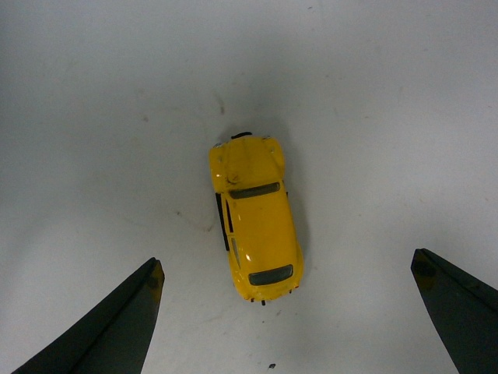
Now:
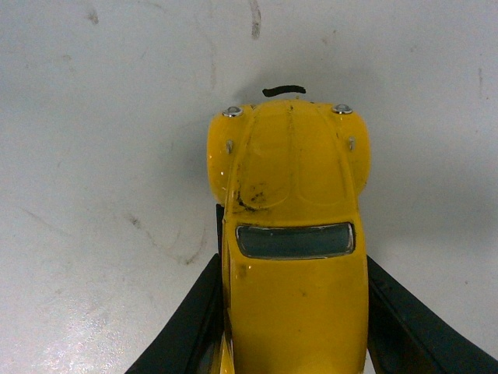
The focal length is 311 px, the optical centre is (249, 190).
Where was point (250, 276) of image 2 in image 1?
[238, 205]
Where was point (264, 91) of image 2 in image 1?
[232, 137]
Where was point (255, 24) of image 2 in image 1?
[222, 108]
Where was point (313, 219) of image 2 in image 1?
[261, 183]
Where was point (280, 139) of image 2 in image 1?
[241, 154]
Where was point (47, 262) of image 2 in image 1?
[135, 243]
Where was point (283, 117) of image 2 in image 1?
[240, 145]
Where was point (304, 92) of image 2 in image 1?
[250, 135]
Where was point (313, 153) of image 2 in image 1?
[256, 156]
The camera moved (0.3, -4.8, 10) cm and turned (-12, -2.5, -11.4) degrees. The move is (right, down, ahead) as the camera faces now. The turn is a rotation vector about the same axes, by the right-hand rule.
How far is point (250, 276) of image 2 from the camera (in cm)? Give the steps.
Same point in image 1: (238, 205)
Lens distortion: small
Without the rotation = (238, 205) rotated by (12, 2.5, 11.4) degrees = (255, 139)
Disparity in y = 139 − 276 = -137 px
Pixels from centre = 139 − 190 = -51 px
Depth = (focal length × move down − pixels from centre × move ahead) / disparity = (311 × (-4.8) − (-51) × 10) / (-137) = (-1492.8 − (-510)) / (-137) = -982.8 / (-137) = 7.2 cm
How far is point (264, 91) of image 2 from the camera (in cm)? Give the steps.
Same point in image 1: (232, 137)
Lens distortion: small
Without the rotation = (232, 137) rotated by (12, 2.5, 11.4) degrees = (263, 66)
Disparity in y = 66 − 91 = -25 px
Pixels from centre = 66 − 190 = -124 px
Depth = (focal length × move down − pixels from centre × move ahead) / disparity = (311 × (-4.8) − (-124) × 10) / (-25) = (-1492.8 − (-1240)) / (-25) = -252.8 / (-25) = 10.1 cm
